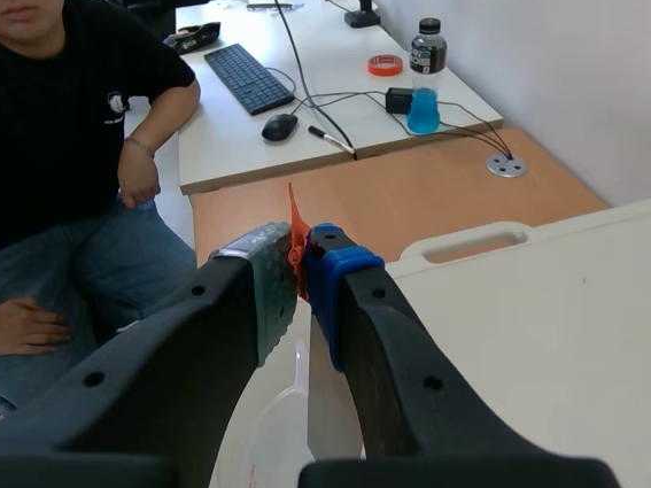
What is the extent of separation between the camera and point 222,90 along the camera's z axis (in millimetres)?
1141

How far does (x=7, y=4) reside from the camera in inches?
26.24

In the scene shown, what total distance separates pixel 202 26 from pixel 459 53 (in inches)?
30.64

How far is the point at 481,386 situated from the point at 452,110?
0.80m

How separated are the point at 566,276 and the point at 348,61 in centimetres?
98.4

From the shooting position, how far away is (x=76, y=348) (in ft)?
2.96

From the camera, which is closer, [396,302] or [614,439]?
[396,302]

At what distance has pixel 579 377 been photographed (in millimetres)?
318

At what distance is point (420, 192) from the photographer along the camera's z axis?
2.681 feet

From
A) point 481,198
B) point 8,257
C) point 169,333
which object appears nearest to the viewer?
point 169,333

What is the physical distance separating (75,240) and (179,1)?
64.3 cm

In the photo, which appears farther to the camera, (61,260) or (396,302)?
(61,260)

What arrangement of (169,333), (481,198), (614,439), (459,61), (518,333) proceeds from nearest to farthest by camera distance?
(169,333) → (614,439) → (518,333) → (481,198) → (459,61)

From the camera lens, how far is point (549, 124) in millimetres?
847

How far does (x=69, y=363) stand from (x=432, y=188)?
76.0 cm

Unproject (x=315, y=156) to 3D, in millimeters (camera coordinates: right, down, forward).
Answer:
(-20, -175, 898)

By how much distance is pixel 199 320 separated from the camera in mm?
83

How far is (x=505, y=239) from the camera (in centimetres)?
42.4

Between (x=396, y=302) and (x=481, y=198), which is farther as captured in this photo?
(x=481, y=198)

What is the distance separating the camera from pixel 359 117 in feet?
3.24

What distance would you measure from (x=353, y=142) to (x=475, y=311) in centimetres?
62.2

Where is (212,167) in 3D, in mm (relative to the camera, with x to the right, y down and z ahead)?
(-224, -154, 906)

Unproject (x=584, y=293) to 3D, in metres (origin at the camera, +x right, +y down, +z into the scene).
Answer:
(0.218, 0.042, 0.366)
